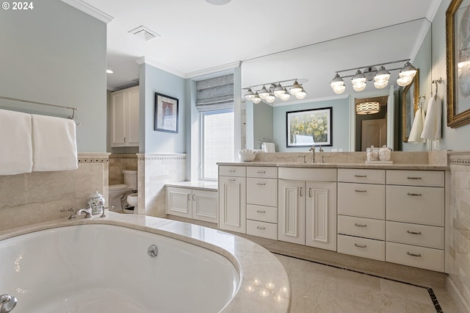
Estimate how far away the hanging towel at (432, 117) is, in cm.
191.6
